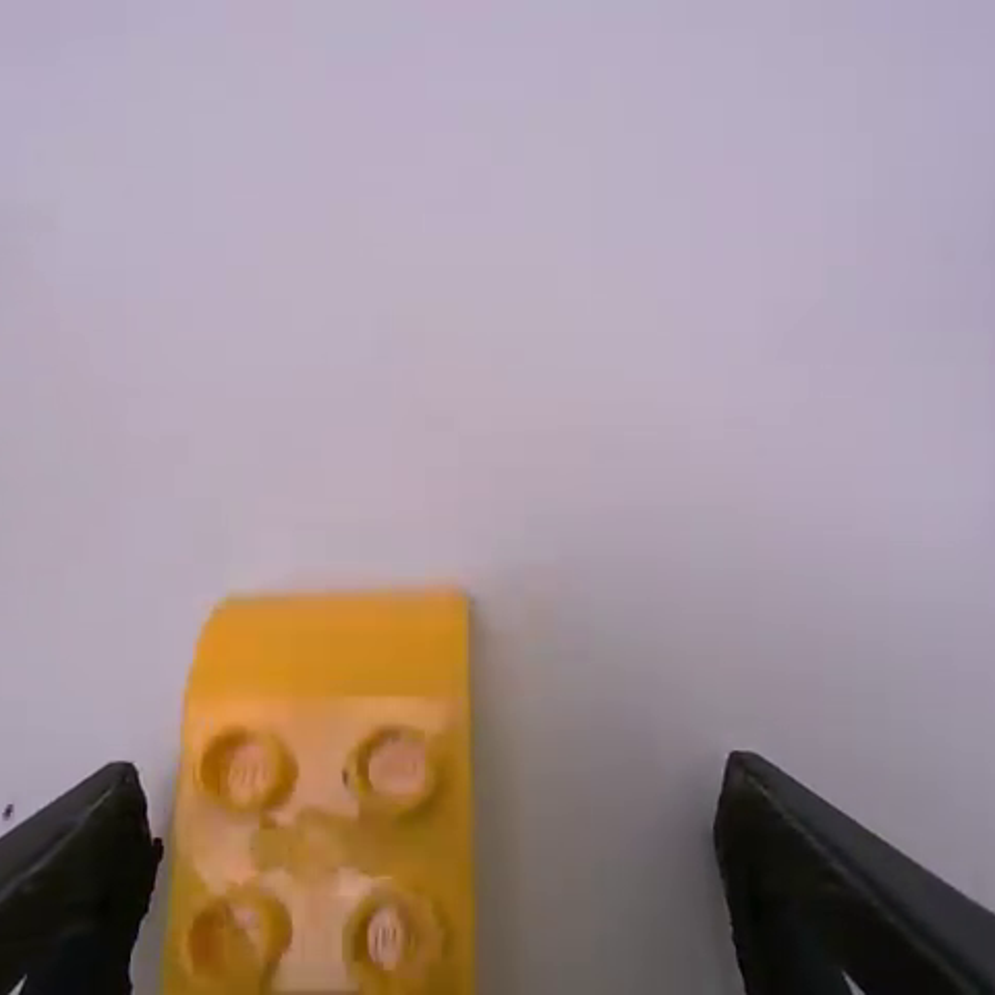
- How far left/right must the TCP travel to sit in line with the yellow block at (322, 823) (centimetres)?
= 1.1 to the left
